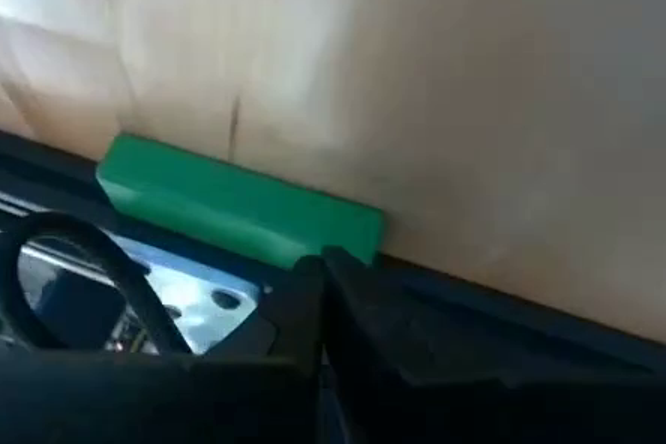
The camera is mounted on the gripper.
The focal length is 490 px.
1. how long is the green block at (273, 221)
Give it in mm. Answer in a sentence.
In real life, the green block at (273, 221) is about 78 mm long.
